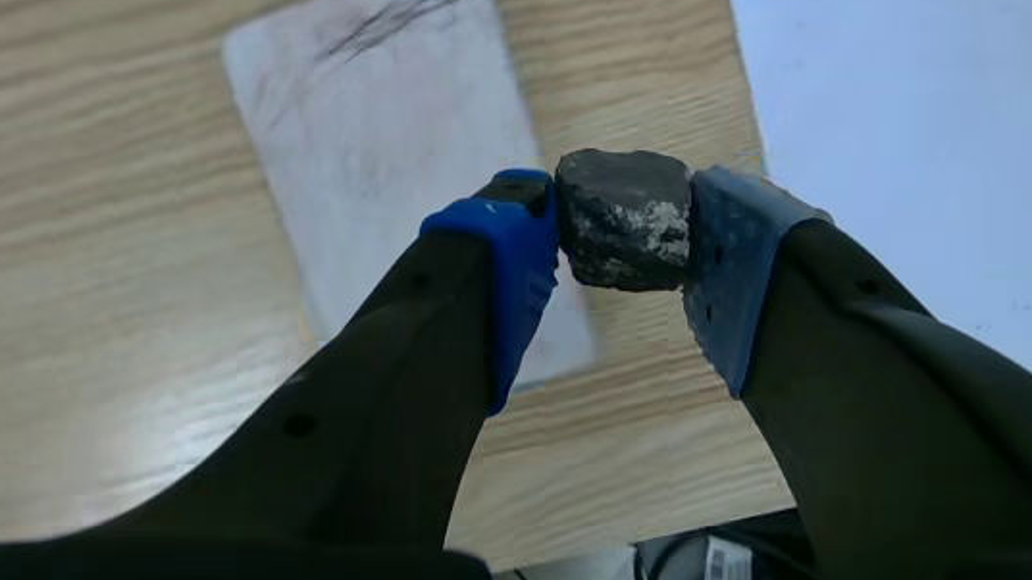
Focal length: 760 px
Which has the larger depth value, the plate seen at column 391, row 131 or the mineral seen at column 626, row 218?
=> Farther: the plate
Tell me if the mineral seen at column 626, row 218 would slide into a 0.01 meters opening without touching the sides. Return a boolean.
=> false
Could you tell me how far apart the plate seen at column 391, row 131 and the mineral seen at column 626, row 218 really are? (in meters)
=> About 0.067 meters apart.
